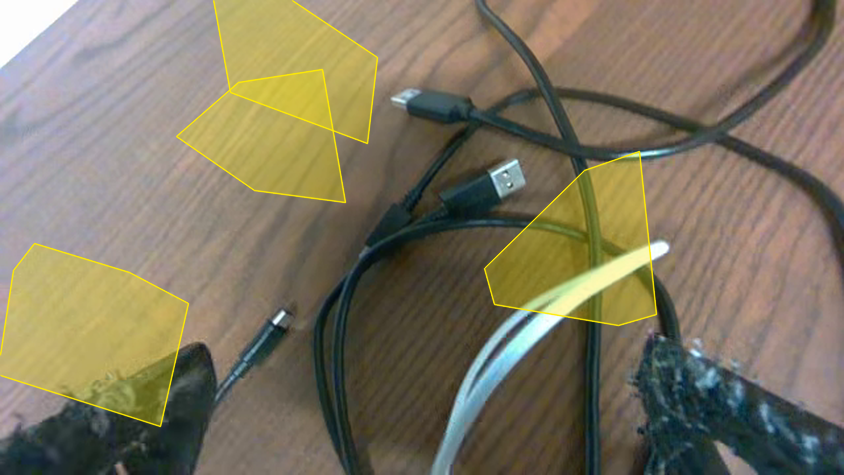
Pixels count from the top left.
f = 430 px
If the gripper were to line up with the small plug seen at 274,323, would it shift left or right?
left
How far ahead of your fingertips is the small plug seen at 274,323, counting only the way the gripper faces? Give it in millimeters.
75 mm
